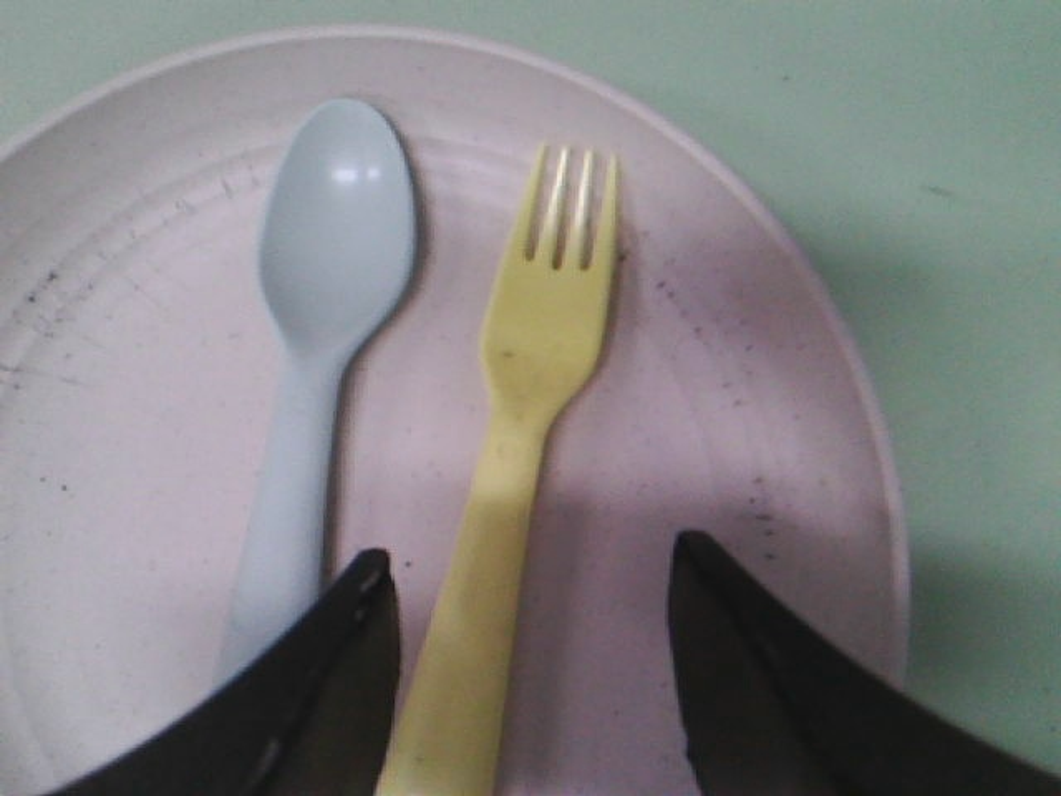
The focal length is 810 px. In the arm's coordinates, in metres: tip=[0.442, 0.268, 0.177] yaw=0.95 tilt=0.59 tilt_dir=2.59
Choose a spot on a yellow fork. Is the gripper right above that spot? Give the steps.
Yellow fork: pixel (547, 314)
Going straight down, the gripper lands at: (558, 593)
Error right in the picture ≈ 0.000 m
Error up in the picture ≈ 0.057 m
Picture right, in the arm's axes = (cos(yaw), sin(yaw)) = (cos(0.95), sin(0.95)) = (0.582, 0.813)
Picture up, in the arm's axes = (-sin(yaw), cos(yaw)) = (-0.813, 0.582)
Move = error right × picture right + error up × picture up = 0.000 × (0.582, 0.813) + 0.057 × (-0.813, 0.582) = (-0.046, 0.033) m
Target = tip + move = (0.442, 0.268) + (-0.046, 0.033) = (0.396, 0.301) m
Distance to move = √((-0.046)² + 0.033²) = 0.057 m
Lined up (within 0.02 m)? 0.057 ≥ 0.02, so no
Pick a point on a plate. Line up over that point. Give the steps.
Plate: pixel (726, 418)
Going straight down, the gripper lands at: (558, 593)
Error right in the picture ≈ 0.037 m
Error up in the picture ≈ 0.035 m
Picture right, in the arm's axes = (cos(yaw), sin(yaw)) = (cos(0.95), sin(0.95)) = (0.582, 0.813)
Picture up, in the arm's axes = (-sin(yaw), cos(yaw)) = (-0.813, 0.582)
Move = error right × picture right + error up × picture up = 0.037 × (0.582, 0.813) + 0.035 × (-0.813, 0.582) = (-0.007, 0.050) m
Target = tip + move = (0.442, 0.268) + (-0.007, 0.050) = (0.435, 0.318) m
Distance to move = √((-0.007)² + 0.050²) = 0.050 m
Already lined up (within 0.02 m)? 0.050 ≥ 0.02, so no
